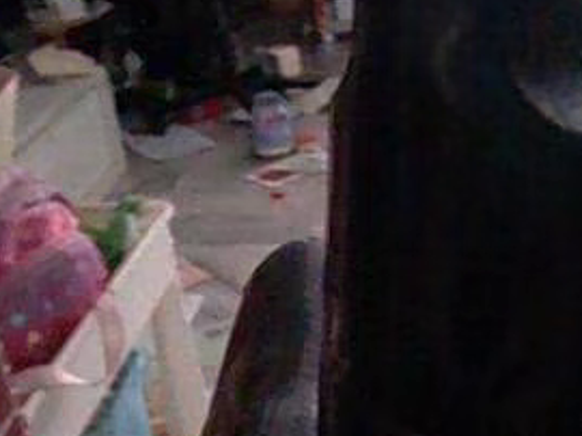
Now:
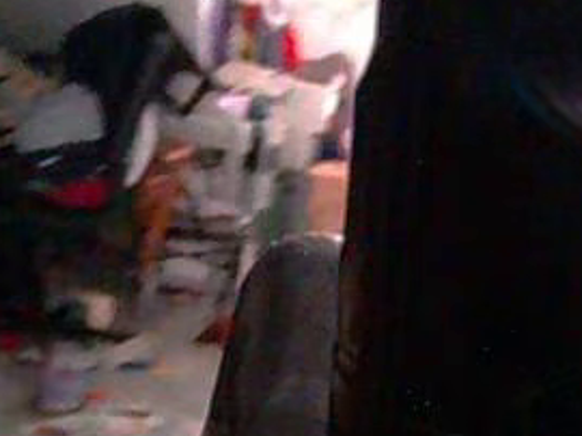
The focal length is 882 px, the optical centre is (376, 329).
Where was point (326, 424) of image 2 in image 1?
on the gripper
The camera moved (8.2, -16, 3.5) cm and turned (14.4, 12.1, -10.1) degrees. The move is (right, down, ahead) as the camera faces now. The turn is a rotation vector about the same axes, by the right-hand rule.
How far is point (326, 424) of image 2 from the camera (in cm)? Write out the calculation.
Same point in image 1: it moves with the camera, so can't triangulate
Depth ≈ 6.9 cm
